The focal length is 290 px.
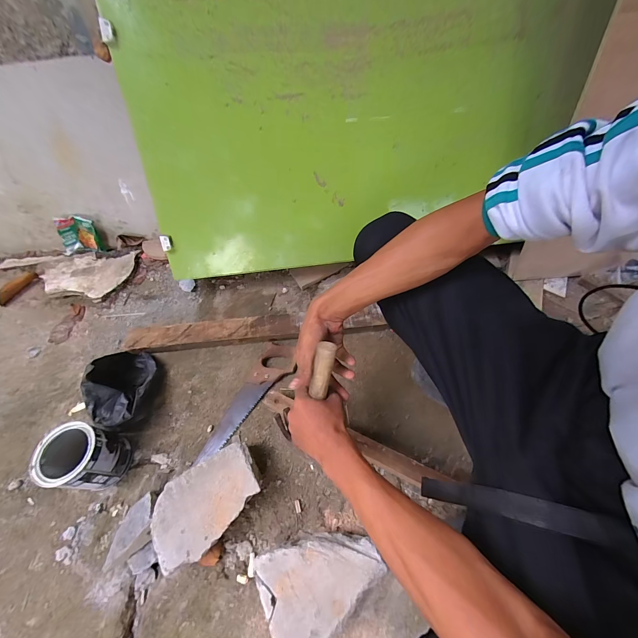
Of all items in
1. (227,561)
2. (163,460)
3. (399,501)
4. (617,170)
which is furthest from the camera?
(163,460)

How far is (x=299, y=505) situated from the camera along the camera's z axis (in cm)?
58.3

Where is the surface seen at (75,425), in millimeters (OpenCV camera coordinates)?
(-471, 205, 562)

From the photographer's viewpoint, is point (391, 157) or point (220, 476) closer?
point (220, 476)

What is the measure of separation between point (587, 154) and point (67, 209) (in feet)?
3.96

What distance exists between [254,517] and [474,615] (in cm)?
46.3

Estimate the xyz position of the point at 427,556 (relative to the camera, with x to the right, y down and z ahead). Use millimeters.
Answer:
(98, 214, 263)

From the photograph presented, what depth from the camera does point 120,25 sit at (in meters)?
0.57

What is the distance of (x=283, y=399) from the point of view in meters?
0.64

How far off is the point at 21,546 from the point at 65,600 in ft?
0.47

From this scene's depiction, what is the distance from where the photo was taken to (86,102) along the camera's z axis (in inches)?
29.39

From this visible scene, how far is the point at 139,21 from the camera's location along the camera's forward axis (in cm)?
57.0

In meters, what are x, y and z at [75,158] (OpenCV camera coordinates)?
(-0.671, -0.441, 0.801)

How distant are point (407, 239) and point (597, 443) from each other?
0.32 meters

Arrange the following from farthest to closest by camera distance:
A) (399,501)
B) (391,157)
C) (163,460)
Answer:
(391,157) → (163,460) → (399,501)

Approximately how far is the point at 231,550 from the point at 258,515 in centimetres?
7.3

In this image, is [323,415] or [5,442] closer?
[323,415]

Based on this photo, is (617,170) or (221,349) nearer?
(617,170)

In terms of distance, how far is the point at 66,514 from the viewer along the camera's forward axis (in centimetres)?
59.7

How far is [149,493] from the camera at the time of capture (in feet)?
1.97

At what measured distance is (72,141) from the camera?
2.552ft

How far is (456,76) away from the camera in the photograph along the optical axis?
2.368ft

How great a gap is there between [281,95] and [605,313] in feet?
3.27
